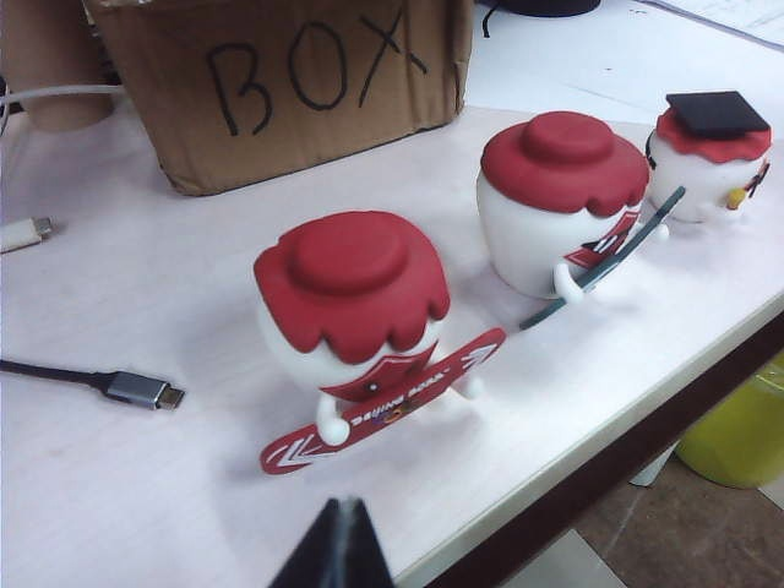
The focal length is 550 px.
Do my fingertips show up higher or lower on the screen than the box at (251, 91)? lower
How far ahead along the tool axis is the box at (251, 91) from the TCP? approximately 23.9 cm
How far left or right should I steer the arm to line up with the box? left: 7.1 cm
